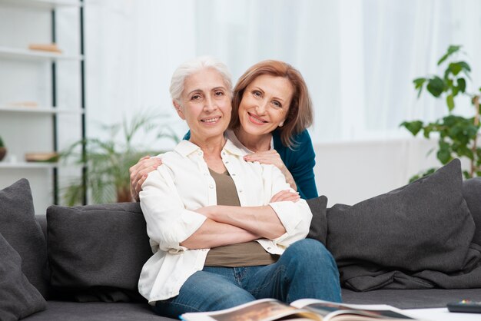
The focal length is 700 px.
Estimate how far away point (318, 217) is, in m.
2.584
